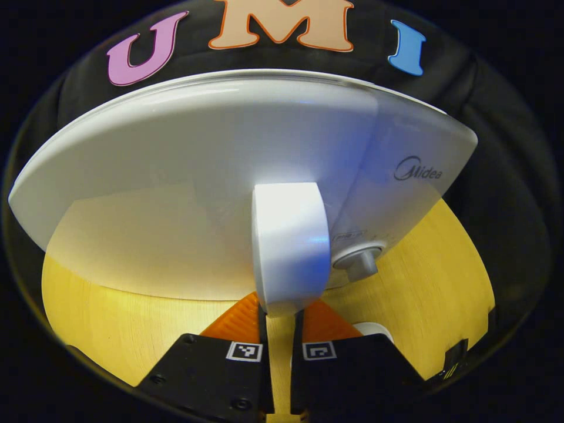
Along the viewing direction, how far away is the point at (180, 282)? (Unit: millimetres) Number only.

135

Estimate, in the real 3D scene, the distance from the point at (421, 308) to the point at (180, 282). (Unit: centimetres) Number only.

31.6

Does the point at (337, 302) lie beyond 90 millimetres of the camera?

yes

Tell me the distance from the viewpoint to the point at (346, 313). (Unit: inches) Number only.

7.7

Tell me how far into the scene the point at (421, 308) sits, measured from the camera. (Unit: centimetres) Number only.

18.4

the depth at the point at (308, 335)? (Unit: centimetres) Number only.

7.4

